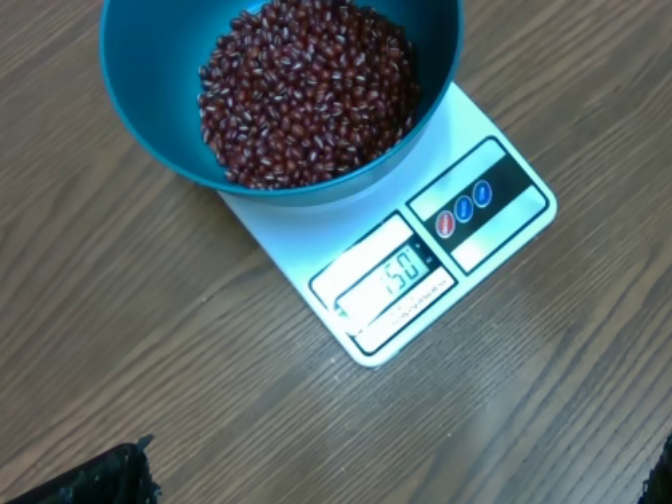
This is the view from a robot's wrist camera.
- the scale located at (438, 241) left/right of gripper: right
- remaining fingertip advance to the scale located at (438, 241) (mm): 213
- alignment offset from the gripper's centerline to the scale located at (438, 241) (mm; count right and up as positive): 18, -35
